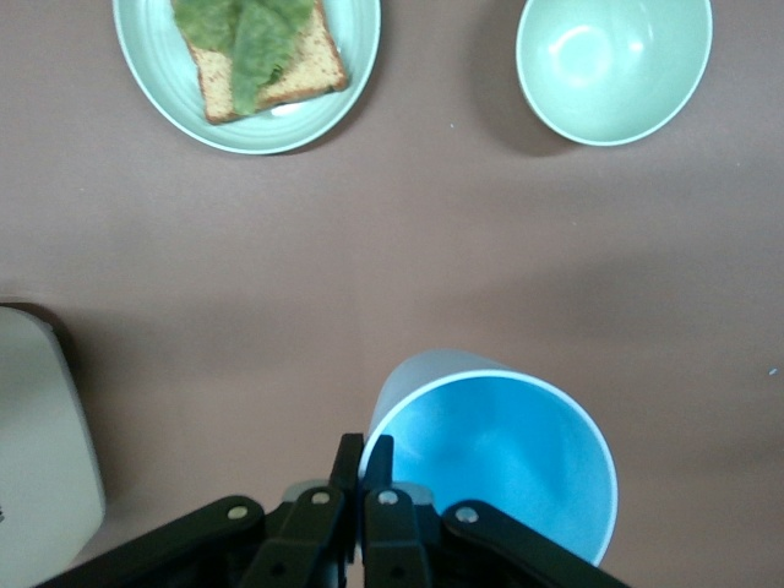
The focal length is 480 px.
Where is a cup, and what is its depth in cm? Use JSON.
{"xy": [483, 431], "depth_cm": 21.5}
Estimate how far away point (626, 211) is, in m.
0.411
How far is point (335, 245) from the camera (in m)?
0.421
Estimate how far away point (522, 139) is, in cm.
39.7
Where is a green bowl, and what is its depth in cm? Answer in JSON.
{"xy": [608, 67], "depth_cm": 37.4}
